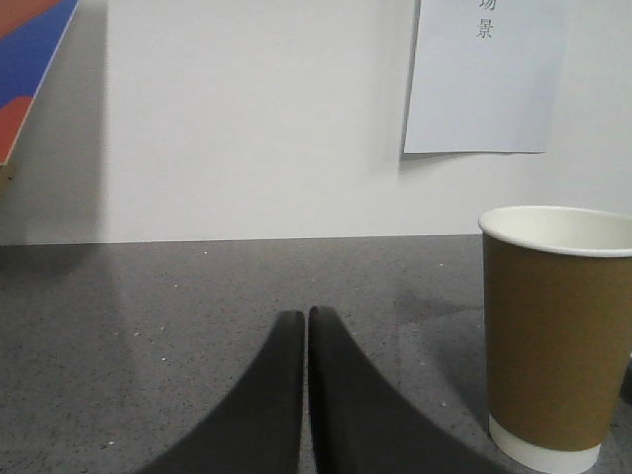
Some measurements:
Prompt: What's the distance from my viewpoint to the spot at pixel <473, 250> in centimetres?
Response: About 63.7cm.

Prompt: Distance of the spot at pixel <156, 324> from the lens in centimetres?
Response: About 42.9cm.

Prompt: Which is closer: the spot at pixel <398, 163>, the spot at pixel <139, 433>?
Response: The spot at pixel <139, 433>.

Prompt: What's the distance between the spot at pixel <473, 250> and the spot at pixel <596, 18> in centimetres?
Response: About 33.3cm.

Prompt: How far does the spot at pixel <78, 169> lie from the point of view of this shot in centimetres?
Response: About 63.4cm.

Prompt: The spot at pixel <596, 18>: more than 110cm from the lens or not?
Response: No.

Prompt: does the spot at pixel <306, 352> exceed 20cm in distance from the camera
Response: No.

